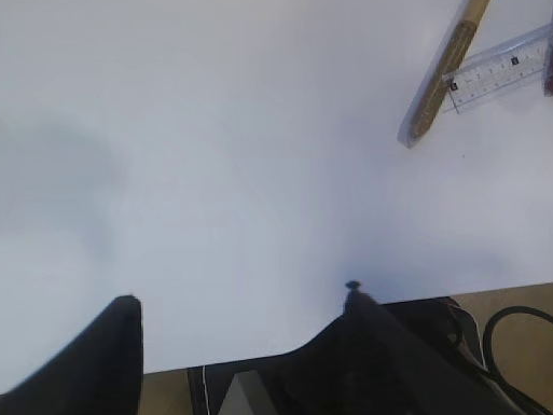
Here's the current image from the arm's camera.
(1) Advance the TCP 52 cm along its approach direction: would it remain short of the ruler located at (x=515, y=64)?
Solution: No.
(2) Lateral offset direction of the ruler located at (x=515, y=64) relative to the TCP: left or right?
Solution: right
